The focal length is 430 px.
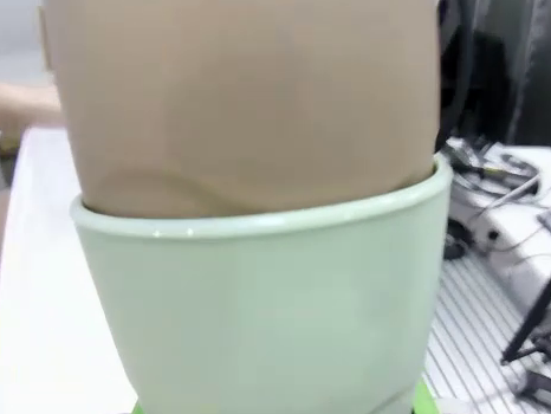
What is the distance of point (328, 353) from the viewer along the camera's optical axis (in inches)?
2.58

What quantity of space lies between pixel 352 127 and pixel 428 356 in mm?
765

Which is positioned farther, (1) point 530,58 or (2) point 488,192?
(1) point 530,58

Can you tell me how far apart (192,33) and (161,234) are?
2.7 centimetres

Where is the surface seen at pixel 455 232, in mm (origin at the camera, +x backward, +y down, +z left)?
(-1007, 57, -452)

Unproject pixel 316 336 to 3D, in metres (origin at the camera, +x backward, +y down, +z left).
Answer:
(-0.064, 0.020, -0.006)

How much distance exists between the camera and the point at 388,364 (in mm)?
73

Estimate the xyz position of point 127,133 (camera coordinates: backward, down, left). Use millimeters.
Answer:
(-58, -11, 21)

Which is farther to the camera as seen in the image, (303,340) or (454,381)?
(454,381)

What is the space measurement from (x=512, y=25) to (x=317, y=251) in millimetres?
3665

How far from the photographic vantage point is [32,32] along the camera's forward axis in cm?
270.9

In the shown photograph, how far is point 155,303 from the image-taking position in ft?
0.207

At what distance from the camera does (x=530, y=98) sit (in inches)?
113.46

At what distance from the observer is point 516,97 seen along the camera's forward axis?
3002 mm

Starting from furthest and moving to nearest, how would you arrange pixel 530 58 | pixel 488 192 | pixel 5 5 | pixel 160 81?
1. pixel 530 58
2. pixel 5 5
3. pixel 488 192
4. pixel 160 81

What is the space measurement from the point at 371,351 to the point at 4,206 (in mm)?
935

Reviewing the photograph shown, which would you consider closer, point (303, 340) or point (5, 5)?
point (303, 340)

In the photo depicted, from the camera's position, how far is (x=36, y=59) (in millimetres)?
2260

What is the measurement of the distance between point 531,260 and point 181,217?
3.119 feet

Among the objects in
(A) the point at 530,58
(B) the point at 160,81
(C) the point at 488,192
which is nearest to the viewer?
(B) the point at 160,81

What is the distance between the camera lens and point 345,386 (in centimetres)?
7.0

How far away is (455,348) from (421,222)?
30.82 inches

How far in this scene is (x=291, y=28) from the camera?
0.171 feet
